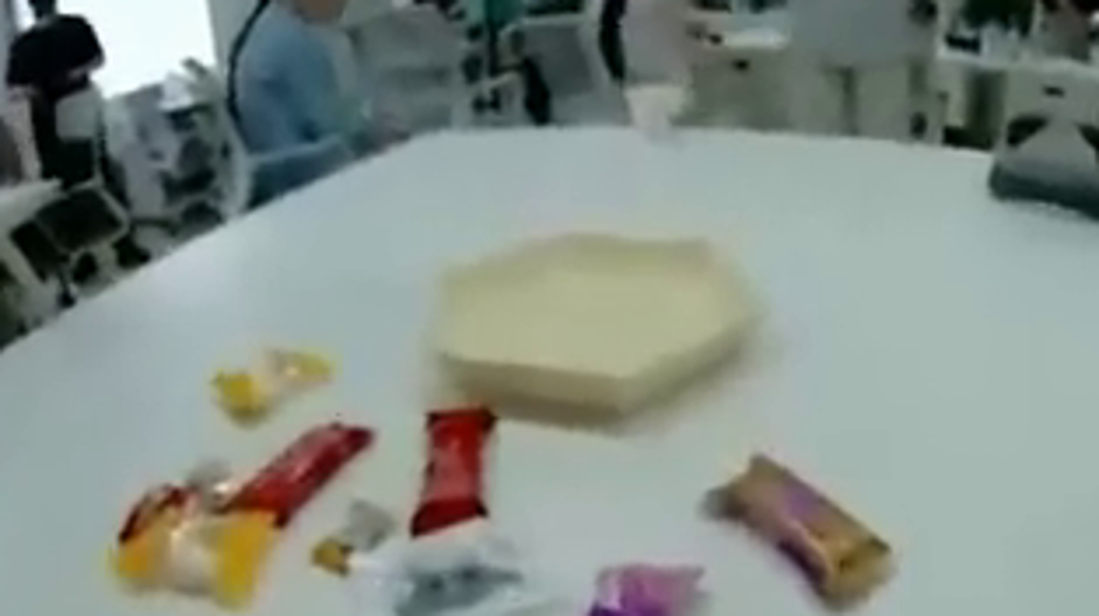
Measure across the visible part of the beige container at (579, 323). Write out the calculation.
Physical size: about 19.9 cm
Opposite edges: (435, 329), (750, 329)
Apparent size = 750 - 435 = 315 px
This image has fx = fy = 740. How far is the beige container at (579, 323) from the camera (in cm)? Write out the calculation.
Distance from the camera = focal length * physical size / apparent size = 740 * 19.9 / 315 = 46.7 cm
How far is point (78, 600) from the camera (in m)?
0.29
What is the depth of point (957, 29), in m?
2.54
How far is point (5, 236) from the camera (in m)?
1.71
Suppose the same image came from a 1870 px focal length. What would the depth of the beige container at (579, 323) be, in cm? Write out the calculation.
Distance from the camera = focal length * physical size / apparent size = 1870 * 19.9 / 315 = 118.1 cm
